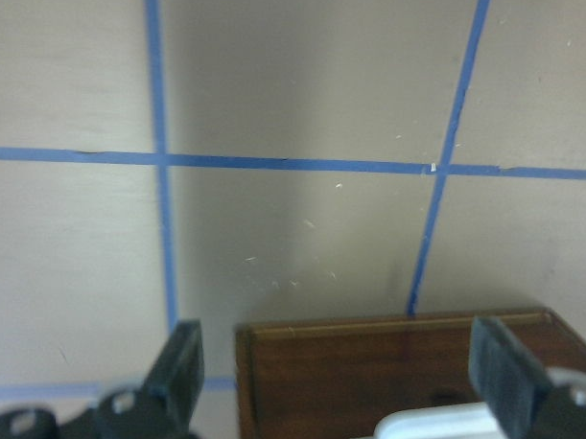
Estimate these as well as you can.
1. Camera-to-pixel (78, 361) range? Roughly is fine. Reply in plain English.
Around 44 cm.
2. Camera-to-brown drawer box at (374, 361) range? Roughly is fine. Reply in plain English.
Around 40 cm.
3. Camera-to-pixel (516, 311) range? Roughly is fine. Reply in plain English.
Around 48 cm.
4. Camera-to-pixel (70, 409) range? Roughly is fine. Reply in plain English.
Around 46 cm.
5. Camera-to-pixel (478, 2) range? Roughly is fine. Reply in plain English.
Around 33 cm.
6. Camera-to-pixel (69, 284) range? Roughly is fine. Reply in plain English.
Around 40 cm.
7. From the camera, how far is pixel (458, 200)? Roughly is fine. Reply in plain English.
41 cm, roughly.
